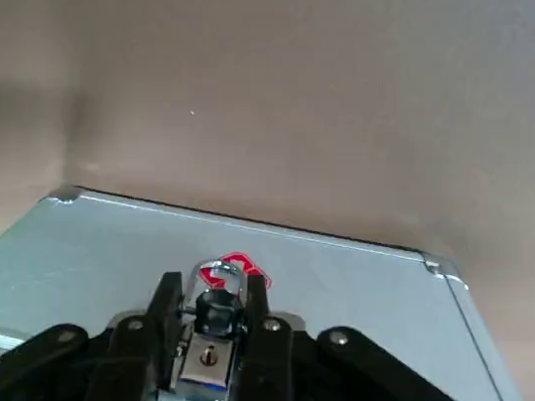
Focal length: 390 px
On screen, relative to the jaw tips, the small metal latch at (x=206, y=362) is lower.
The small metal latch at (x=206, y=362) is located 35 mm from the end effector's fingertips.
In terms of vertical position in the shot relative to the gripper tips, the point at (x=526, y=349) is further down.
